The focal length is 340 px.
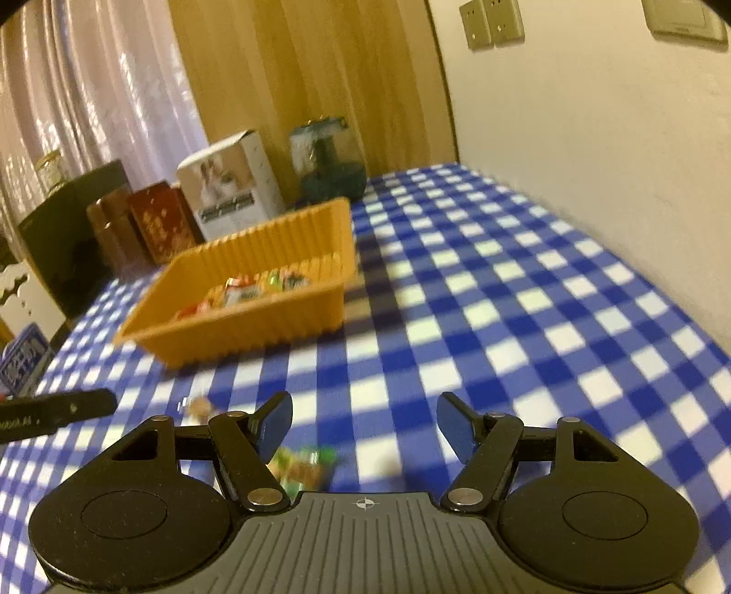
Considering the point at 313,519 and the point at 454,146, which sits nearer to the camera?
the point at 313,519

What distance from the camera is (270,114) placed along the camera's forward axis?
584 mm

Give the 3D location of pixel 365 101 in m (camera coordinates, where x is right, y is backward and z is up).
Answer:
(0.000, -0.601, 0.438)

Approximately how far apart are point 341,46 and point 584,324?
65.1 centimetres

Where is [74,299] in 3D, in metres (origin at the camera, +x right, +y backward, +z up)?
(-0.929, -0.795, 0.050)

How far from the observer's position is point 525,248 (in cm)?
36.4

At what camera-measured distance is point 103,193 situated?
74.4 cm

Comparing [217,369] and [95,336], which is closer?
[217,369]

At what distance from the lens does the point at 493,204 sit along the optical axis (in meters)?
0.48

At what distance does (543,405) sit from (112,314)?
26.51 inches

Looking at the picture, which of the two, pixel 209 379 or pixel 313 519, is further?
pixel 209 379

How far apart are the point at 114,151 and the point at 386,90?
1453 mm

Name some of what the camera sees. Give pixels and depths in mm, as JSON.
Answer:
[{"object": "tan candy", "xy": [199, 405], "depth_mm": 271}]

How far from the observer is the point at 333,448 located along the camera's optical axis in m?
0.22

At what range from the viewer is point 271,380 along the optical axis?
29.3 centimetres

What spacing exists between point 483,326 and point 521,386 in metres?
0.07

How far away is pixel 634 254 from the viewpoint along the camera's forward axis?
0.932ft

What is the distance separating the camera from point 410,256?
40.9 cm
